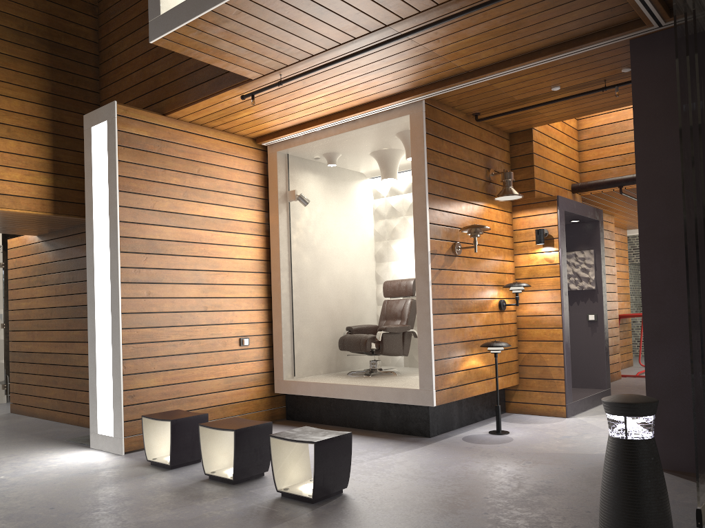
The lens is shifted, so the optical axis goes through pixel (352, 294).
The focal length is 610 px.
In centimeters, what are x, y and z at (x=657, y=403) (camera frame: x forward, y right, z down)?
(305, 152, 55)

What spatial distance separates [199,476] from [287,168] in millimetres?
3506

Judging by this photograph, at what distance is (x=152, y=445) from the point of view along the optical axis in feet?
16.2

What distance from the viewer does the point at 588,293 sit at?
7.40 meters

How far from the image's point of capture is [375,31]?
163 inches

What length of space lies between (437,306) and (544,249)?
1.74 metres

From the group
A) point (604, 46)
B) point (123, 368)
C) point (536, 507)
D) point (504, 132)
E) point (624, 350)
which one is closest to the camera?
point (536, 507)

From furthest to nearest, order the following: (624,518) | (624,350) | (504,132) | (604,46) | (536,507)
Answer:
(624,350) → (504,132) → (604,46) → (536,507) → (624,518)

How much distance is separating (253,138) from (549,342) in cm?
382

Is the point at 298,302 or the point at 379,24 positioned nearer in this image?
the point at 379,24

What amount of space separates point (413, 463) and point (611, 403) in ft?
6.28

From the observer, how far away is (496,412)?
222 inches

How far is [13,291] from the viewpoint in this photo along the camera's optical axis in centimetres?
788

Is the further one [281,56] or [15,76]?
[15,76]

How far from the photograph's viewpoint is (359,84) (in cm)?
509

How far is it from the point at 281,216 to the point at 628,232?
26.1ft

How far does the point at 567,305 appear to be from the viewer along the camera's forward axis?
641 cm

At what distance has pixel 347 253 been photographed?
7.38 meters

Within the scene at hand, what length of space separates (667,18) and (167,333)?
4.64 m

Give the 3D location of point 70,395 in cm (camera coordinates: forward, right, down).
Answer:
(688, -318, 114)

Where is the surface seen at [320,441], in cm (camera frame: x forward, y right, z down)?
(371, -19, 89)

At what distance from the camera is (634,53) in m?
4.38

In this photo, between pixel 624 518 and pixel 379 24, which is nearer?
pixel 624 518
